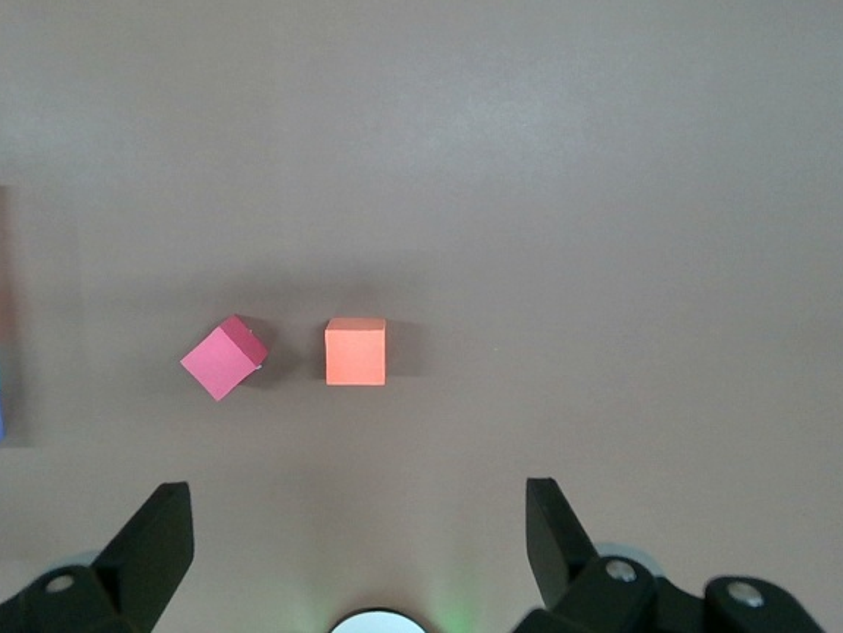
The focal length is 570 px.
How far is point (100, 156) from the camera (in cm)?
61.7
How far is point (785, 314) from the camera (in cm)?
64.0
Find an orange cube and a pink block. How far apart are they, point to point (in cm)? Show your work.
Orange cube: pixel (356, 340), depth ≈ 59.1 cm
Pink block: pixel (226, 358), depth ≈ 59.2 cm
Difference in the image plane ≈ 13.8 cm
Depth difference = 59.2 - 59.1 = 0.1 cm
Straight-line distance = sqrt(difference in the image plane^2 + depth difference^2) = sqrt(13.8^2 + 0.1^2) = 13.8 cm
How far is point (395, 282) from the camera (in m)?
0.639
